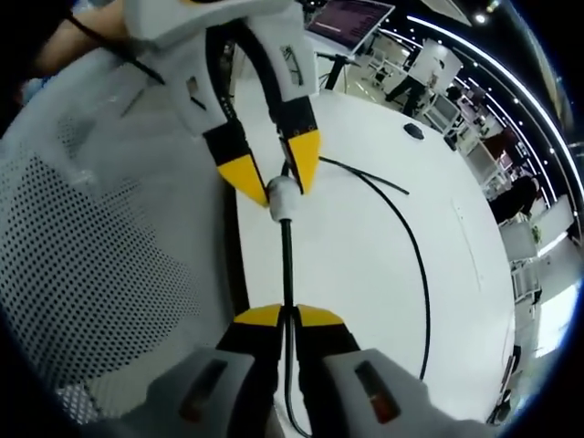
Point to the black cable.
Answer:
(287, 256)

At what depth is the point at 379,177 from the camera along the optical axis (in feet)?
1.141

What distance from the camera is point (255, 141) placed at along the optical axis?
303 mm

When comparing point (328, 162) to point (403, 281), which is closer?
point (403, 281)

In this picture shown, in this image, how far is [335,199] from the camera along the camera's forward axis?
0.941ft

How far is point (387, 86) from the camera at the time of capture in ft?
10.289

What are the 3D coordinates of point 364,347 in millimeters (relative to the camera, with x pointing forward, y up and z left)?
(193, -159, -91)

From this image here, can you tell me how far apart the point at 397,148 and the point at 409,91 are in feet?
11.890

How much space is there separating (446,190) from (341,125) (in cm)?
37.3

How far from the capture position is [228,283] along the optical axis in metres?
0.199

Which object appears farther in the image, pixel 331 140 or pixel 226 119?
pixel 331 140

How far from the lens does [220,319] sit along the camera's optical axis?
17.6 cm

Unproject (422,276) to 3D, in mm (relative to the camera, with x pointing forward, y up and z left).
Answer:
(266, -95, -224)

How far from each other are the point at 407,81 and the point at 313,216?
12.746 ft

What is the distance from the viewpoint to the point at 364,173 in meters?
0.336

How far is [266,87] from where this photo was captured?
0.283ft

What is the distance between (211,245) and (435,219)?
17.43 inches

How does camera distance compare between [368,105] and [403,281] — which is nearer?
[403,281]
